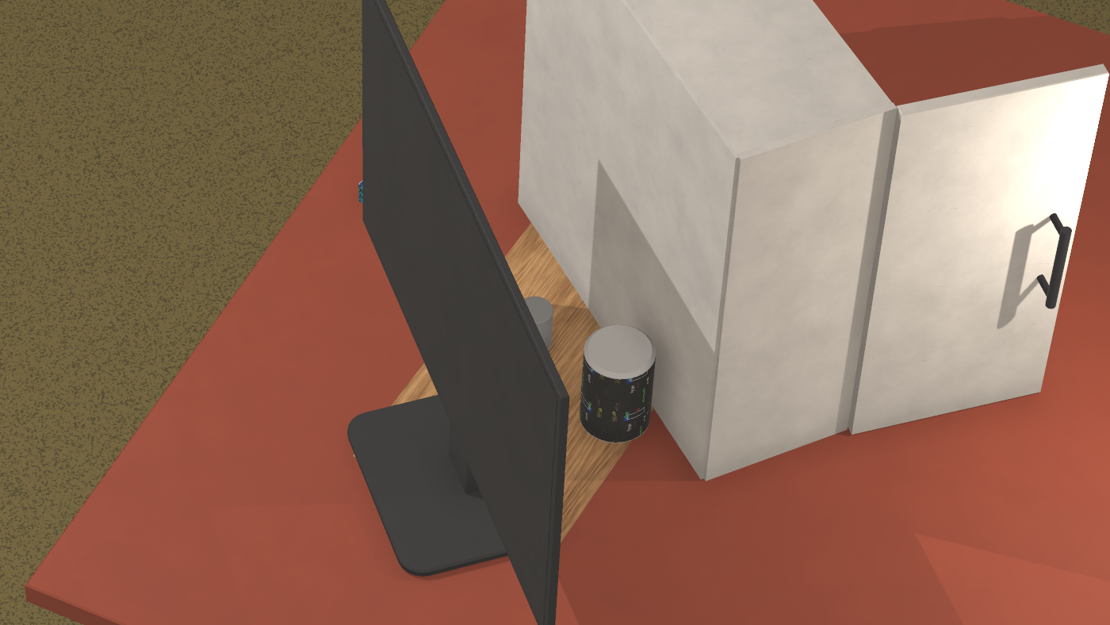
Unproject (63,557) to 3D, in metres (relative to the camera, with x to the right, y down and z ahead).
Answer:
(-0.493, 0.247, 3.518)

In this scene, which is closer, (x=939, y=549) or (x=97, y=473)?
(x=939, y=549)

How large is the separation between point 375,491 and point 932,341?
0.59m

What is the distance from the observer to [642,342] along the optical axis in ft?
11.79

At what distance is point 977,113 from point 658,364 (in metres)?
0.48

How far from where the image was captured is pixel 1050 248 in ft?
11.60

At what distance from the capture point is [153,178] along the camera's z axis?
197.53 inches

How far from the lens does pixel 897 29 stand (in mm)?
4083

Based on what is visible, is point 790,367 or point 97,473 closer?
point 790,367

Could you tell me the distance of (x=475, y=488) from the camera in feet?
11.74

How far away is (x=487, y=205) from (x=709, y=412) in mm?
458

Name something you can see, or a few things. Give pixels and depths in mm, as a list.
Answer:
- monitor [472,347]: 3355 mm

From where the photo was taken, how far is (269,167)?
504.0 cm

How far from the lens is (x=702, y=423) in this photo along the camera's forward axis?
356.4 cm

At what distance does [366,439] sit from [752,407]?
0.40 meters

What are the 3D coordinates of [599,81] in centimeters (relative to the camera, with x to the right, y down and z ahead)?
(4.4, -23.3, 352.9)

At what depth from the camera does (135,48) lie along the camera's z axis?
5.19 meters

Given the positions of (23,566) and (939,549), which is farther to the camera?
(23,566)
